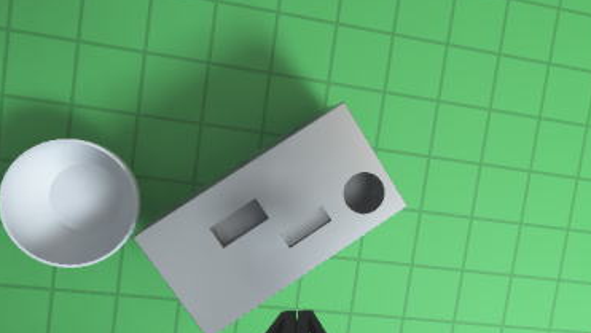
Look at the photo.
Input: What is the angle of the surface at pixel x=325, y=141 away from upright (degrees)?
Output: 90
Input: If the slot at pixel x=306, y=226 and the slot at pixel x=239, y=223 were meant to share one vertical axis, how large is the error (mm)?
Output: 39
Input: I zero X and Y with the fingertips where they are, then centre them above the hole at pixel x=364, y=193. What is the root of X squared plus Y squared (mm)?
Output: 58
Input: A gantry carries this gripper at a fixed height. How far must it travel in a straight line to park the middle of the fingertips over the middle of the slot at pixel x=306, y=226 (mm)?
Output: 18
